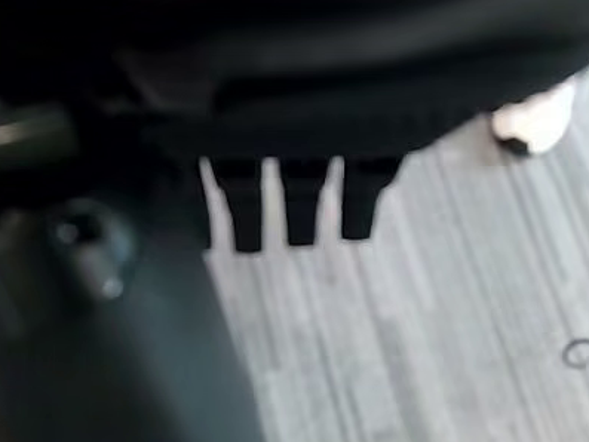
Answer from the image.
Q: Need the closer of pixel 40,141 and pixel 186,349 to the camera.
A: Pixel 40,141
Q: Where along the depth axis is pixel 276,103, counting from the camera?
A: 6 cm
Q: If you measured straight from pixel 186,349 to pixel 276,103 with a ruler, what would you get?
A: 5 cm
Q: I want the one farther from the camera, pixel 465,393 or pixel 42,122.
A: Pixel 465,393
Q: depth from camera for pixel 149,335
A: 8 cm
